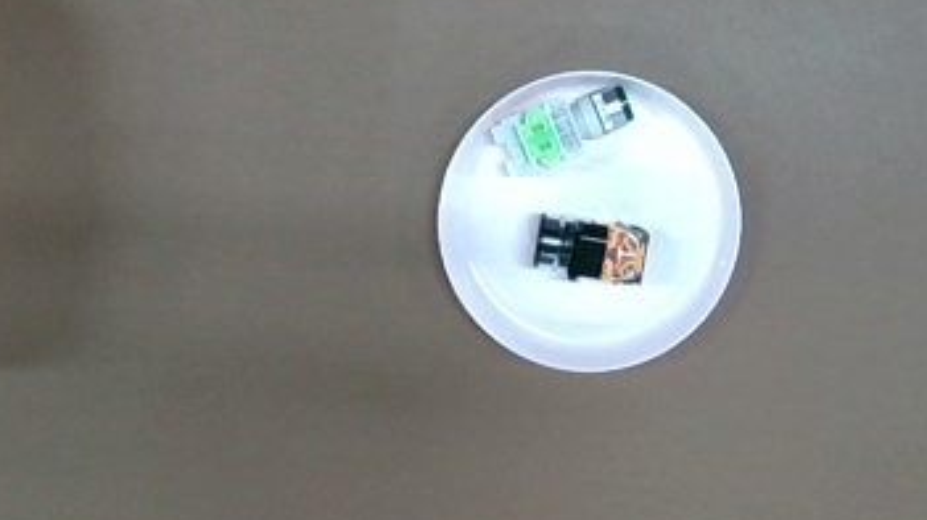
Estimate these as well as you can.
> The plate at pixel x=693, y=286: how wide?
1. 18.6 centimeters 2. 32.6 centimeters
1
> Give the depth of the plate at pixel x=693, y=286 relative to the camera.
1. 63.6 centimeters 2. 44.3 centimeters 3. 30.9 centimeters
1
